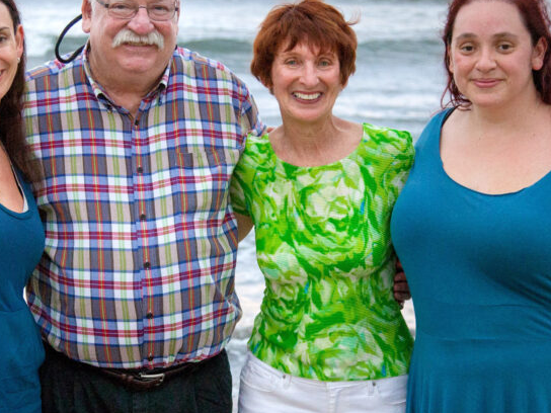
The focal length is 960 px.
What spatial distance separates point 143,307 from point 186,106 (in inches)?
24.4

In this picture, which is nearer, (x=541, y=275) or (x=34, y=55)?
(x=541, y=275)

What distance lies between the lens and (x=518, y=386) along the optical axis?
7.96ft

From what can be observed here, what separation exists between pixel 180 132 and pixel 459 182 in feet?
2.74

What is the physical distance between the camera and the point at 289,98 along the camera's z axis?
2708mm

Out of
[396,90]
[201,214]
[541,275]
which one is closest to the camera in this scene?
[541,275]

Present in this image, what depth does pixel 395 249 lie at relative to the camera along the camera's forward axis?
2.64 m

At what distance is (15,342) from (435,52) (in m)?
15.0

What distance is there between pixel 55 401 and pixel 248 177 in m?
0.86

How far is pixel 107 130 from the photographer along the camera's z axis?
9.03 feet

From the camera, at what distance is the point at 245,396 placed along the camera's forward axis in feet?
9.15

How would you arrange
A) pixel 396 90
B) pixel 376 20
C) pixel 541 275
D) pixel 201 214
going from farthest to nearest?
pixel 376 20 → pixel 396 90 → pixel 201 214 → pixel 541 275

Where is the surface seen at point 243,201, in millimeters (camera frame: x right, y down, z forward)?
(-98, -14, 2936)

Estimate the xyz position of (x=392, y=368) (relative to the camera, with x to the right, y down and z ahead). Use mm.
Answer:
(327, 454, 2670)

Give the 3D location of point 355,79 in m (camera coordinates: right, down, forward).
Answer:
(1.29, -2.06, 15.61)

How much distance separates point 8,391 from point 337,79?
124 centimetres

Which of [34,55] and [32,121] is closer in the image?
[32,121]

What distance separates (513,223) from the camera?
2.35 metres

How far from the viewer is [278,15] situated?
2.73 metres

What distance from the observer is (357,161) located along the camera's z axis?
107 inches

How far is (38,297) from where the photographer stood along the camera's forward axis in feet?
8.95

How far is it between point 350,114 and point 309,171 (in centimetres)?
1137
